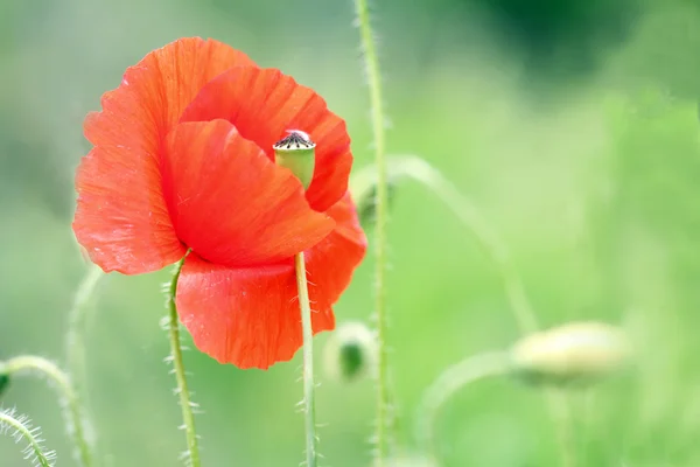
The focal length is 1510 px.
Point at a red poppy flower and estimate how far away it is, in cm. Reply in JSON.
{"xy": [221, 196], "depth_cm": 29.0}
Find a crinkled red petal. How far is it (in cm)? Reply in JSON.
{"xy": [134, 157], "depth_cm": 29.3}
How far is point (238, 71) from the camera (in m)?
0.297
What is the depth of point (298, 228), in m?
0.288
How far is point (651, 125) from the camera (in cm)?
39.9
